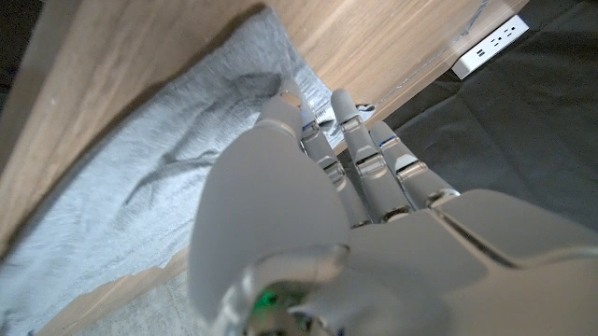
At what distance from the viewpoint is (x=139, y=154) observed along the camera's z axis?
0.137 metres

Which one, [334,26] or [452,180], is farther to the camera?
[452,180]

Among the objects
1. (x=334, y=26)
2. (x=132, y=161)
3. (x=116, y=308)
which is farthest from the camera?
(x=116, y=308)

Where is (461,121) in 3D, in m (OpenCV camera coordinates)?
(0.487, -0.156, 0.625)

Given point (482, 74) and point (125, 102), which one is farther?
point (482, 74)

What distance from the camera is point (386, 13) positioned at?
189mm

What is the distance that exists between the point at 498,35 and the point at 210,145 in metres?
0.748

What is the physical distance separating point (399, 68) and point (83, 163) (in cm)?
40.3

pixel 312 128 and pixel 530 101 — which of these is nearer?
pixel 312 128

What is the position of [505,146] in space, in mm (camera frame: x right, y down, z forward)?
(583, -84, 588)

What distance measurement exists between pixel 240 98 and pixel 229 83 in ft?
0.043

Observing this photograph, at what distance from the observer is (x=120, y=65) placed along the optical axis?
96 mm

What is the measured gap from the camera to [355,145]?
129mm

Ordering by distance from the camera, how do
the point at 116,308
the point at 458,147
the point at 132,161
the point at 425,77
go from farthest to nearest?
the point at 116,308
the point at 458,147
the point at 425,77
the point at 132,161

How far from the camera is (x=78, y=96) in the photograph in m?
0.097

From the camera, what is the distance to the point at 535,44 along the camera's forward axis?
554 mm

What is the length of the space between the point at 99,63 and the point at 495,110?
83.1 cm

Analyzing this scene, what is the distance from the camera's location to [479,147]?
610 millimetres

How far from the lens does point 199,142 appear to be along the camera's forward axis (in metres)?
0.160

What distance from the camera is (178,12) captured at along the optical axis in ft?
0.304

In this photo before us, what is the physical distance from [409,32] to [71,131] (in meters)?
0.321

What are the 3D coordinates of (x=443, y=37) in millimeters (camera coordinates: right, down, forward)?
(241, -216, 347)

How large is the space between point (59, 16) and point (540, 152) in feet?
2.896
